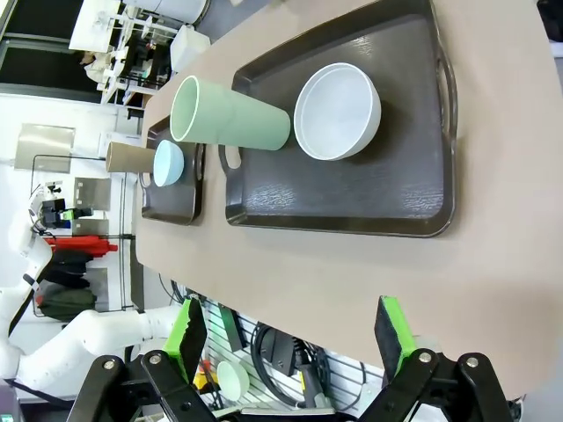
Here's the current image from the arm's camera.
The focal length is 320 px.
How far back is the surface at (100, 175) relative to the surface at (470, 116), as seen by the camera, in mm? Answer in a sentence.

Seen from the camera, the surface at (100, 175) lies further off than the surface at (470, 116) by about 3502 millimetres.

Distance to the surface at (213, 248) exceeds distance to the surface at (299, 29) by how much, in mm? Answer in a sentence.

The extra depth of the surface at (213, 248) over the surface at (299, 29) is 179 millimetres.

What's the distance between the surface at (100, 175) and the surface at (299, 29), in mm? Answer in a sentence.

The distance separating the surface at (100, 175) and the surface at (299, 29) is roughly 4166 millimetres.

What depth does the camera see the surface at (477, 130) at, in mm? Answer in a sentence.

The depth of the surface at (477, 130) is 269 millimetres.

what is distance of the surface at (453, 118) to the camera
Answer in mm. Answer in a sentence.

The depth at the surface at (453, 118) is 257 millimetres.

